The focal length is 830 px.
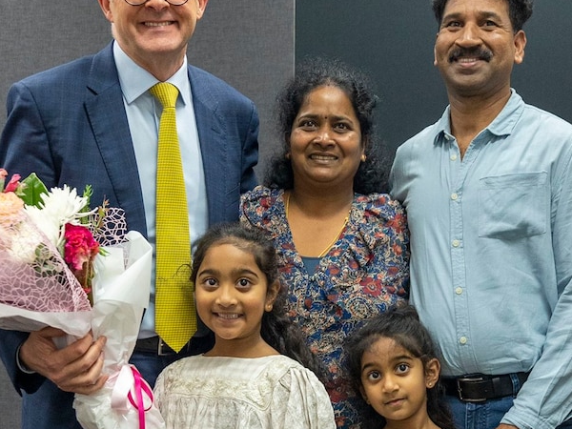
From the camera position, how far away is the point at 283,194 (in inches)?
94.4

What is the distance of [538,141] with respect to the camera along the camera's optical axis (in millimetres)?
2195

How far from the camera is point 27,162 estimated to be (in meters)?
2.07

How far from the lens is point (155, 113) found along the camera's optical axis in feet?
7.36

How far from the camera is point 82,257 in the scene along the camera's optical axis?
1756 millimetres

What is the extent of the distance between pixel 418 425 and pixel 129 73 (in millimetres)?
1196

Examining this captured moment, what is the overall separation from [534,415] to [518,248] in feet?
1.37

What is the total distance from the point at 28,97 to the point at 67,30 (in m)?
1.36

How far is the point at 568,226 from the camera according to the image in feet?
7.01

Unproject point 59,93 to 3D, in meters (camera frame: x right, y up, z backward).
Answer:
(-0.58, 0.31, -2.13)

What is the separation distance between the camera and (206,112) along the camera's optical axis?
7.61 feet

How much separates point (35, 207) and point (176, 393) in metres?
0.64

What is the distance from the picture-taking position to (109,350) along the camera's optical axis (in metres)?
1.96

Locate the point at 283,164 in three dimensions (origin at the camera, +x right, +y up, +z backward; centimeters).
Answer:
(-1, 14, -240)

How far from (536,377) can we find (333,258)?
0.59m

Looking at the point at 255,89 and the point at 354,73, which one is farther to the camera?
the point at 255,89

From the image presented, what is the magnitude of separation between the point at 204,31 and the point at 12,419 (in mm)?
1800

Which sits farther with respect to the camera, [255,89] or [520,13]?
[255,89]

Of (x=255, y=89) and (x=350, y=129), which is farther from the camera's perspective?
(x=255, y=89)

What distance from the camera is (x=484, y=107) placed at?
2.29 m

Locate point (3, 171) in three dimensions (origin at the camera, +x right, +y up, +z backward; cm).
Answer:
(-60, 9, -176)
